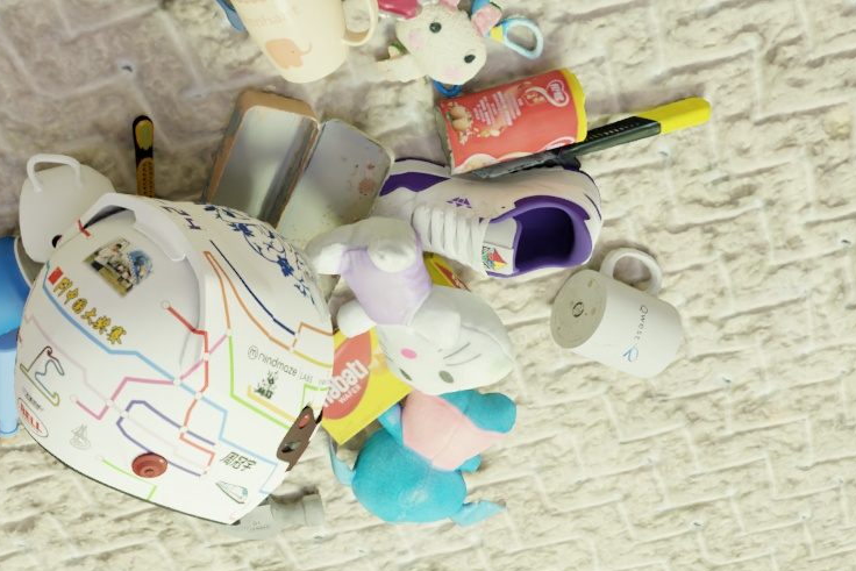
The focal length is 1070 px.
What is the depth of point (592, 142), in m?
0.958
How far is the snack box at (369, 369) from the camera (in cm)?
106.0
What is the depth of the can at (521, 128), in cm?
94.4
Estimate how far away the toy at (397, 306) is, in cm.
94.8
